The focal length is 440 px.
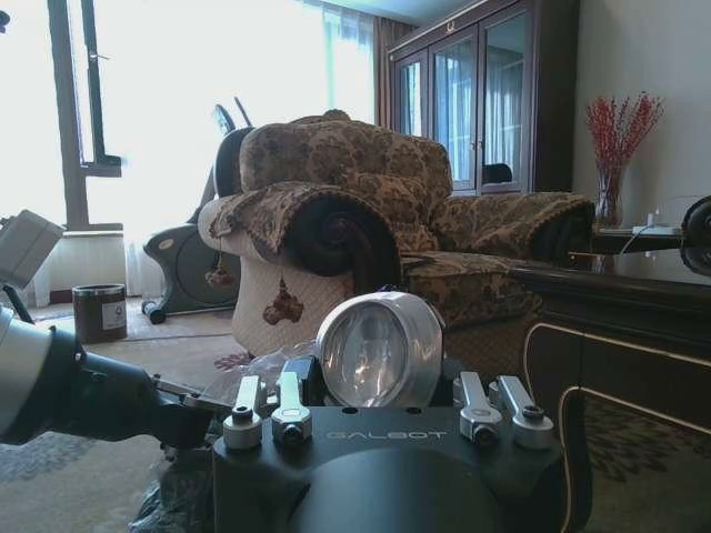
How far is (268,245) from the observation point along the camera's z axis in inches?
42.24

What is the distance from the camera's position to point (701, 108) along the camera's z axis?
2355 mm

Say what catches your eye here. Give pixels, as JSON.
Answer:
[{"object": "crushed silvery can", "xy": [378, 348]}]

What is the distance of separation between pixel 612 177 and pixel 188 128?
3.044 m

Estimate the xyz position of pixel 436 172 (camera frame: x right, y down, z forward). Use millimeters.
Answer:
(404, -453, 2026)

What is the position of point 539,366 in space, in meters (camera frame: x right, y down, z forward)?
(0.352, 0.181, 0.802)

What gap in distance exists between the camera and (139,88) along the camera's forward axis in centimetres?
326.1

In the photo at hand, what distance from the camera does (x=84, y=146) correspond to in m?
3.195

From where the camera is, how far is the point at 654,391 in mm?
631

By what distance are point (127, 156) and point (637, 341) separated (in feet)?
11.472

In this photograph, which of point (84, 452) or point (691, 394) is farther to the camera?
point (84, 452)

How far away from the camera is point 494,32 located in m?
2.991

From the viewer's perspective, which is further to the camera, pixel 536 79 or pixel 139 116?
pixel 139 116

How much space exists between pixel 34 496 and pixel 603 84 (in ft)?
11.261

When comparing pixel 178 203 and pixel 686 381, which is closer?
pixel 686 381

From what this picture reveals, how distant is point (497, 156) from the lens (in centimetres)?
310.6

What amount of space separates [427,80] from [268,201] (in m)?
2.929

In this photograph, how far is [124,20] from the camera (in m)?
3.167
